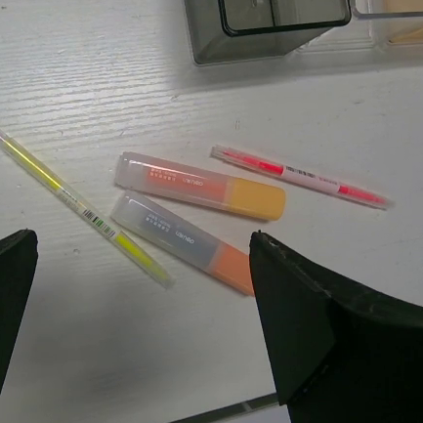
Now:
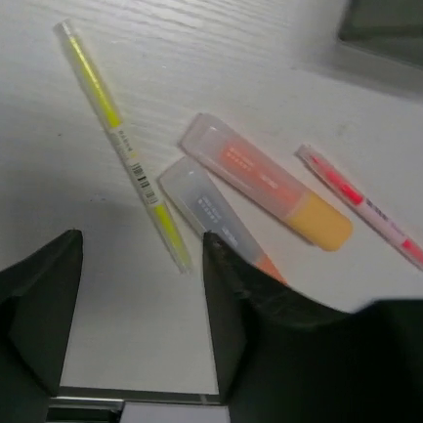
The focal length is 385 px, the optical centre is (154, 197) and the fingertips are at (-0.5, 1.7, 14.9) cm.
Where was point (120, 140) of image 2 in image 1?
[66, 196]
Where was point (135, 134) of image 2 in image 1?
[78, 190]
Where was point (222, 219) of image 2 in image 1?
[172, 226]
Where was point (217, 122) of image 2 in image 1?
[134, 155]
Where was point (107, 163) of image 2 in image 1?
[66, 220]
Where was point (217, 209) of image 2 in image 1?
[165, 220]
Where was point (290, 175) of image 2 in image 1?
[211, 171]
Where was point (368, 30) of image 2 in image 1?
[205, 48]
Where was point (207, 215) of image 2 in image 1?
[158, 227]
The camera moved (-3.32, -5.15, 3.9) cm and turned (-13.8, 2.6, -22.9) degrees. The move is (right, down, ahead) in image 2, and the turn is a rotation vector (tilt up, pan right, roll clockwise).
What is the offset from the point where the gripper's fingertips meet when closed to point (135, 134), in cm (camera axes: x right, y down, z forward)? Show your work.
Same point in image 1: (78, 190)
Lens distortion: small
Without the rotation = (78, 190) rotated by (13.8, -2.6, 22.9) degrees = (85, 62)
Disparity in y = 62 - 134 = -72 px
Pixels from centre = 62 - 197 = -135 px
Depth = (focal length * move down - pixels from centre * move ahead) / disparity = (385 * (-5.15) - (-135) * 3.9) / (-72) = (-1982.75 - (-526.5)) / (-72) = -1456.25 / (-72) = 20.2 cm
Right of the camera = (x - centre x) * depth / focal length = (135 - 154) * 20.2 / 385 = -1.0 cm
Down from the camera = (y - centre y) * depth / focal length = (134 - 197) * 20.2 / 385 = -3.3 cm
From the fingertips = (right, down, depth) - fingertips = (-1.0, -3.3, 20.2) - (-0.5, 1.7, 14.9) = (-0.5, -5.0, 5.3) cm
Between the fingers? no
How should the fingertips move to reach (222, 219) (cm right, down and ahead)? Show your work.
Same point in image 1: (172, 226)
Lens distortion: small
Without the rotation = (172, 226) rotated by (13.8, -2.6, 22.9) degrees = (161, 136)
Disparity in y = 136 - 219 = -83 px
Pixels from centre = 136 - 197 = -61 px
Depth = (focal length * move down - pixels from centre * move ahead) / disparity = (385 * (-5.15) - (-61) * 3.9) / (-83) = (-1982.75 - (-237.9)) / (-83) = -1744.85 / (-83) = 21.0 cm
Right of the camera = (x - centre x) * depth / focal length = (222 - 154) * 21.0 / 385 = 3.7 cm
Down from the camera = (y - centre y) * depth / focal length = (219 - 197) * 21.0 / 385 = 1.2 cm
From the fingertips = (right, down, depth) - fingertips = (3.7, 1.2, 21.0) - (-0.5, 1.7, 14.9) = (4.2, -0.5, 6.1) cm
Between the fingers? no
